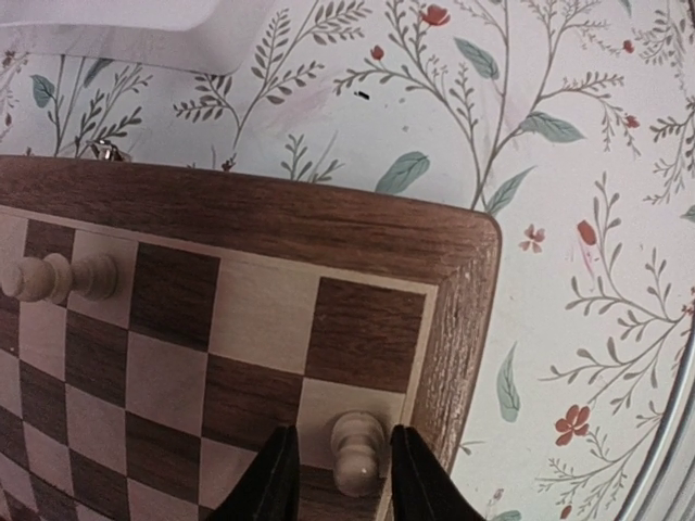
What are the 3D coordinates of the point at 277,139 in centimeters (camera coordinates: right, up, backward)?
(-2.5, 4.3, -13.2)

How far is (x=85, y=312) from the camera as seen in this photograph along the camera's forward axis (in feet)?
0.357

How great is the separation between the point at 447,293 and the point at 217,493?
102mm

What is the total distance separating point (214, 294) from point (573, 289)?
130 mm

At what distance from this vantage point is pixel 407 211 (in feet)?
0.342

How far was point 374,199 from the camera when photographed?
4.13 inches

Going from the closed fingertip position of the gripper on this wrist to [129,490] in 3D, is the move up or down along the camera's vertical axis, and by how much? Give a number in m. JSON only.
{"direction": "down", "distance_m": 0.039}

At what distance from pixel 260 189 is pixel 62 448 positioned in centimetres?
13.6

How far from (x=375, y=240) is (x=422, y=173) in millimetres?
40

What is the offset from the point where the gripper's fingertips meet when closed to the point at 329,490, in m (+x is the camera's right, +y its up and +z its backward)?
(-0.005, -0.024, -0.009)

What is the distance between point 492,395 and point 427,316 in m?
0.053

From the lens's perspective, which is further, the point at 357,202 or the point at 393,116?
the point at 393,116

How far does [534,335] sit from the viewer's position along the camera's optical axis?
0.125m

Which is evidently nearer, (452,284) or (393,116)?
(452,284)

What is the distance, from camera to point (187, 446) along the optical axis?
0.346 ft

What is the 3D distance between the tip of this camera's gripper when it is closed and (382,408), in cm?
1.6

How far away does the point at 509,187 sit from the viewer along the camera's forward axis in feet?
0.417

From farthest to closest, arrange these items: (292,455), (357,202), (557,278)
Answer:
(557,278)
(357,202)
(292,455)

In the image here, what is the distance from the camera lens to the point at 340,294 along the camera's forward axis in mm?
105

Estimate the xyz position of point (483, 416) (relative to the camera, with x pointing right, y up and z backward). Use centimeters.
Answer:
(5.3, -6.1, -12.6)

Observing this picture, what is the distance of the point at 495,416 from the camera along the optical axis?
0.411 ft

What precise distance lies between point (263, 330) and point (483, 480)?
0.355 ft

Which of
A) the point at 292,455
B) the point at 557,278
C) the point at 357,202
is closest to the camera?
the point at 292,455

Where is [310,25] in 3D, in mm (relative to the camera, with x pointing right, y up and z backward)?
(-14, 95, -132)

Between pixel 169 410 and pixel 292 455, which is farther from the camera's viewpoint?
pixel 169 410

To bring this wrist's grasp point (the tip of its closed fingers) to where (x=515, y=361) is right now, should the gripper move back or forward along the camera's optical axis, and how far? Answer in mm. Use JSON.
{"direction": "forward", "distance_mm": 32}

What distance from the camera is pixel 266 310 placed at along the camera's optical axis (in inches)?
4.15
